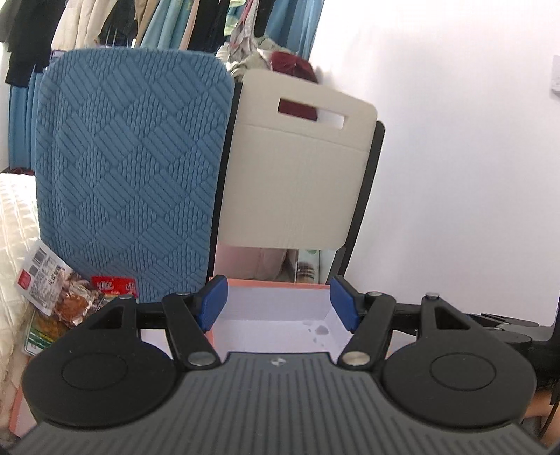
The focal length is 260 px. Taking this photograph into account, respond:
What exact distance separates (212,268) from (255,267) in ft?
2.227

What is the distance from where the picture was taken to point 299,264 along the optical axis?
1.021m

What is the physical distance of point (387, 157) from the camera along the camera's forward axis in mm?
699

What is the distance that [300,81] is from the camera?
42.9cm

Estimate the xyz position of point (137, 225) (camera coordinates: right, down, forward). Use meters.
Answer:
(-0.248, 0.009, 0.407)

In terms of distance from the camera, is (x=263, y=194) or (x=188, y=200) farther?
(x=263, y=194)

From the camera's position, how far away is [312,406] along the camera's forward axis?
4.3 centimetres

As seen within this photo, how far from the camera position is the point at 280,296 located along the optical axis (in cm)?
53.6

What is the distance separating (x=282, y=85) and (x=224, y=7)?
0.895m

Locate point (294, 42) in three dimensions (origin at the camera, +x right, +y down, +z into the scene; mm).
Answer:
(101, -1208, 1481)

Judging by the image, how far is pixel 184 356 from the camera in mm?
59

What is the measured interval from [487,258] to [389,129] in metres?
0.466

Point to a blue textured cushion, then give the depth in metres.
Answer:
[133,168], 0.367 metres

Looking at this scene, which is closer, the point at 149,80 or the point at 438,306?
the point at 438,306

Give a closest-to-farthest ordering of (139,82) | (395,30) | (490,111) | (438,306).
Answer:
(438,306), (139,82), (490,111), (395,30)

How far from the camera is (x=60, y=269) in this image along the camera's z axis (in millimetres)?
377

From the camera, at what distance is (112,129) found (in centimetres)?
33.5

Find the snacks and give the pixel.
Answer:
[56,298]

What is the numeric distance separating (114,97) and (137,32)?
0.968m

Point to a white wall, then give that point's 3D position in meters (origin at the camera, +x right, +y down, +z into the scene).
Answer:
[472,174], at (0.400, -0.094, 0.428)

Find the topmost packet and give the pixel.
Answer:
(41, 276)

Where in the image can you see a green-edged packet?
(36, 341)
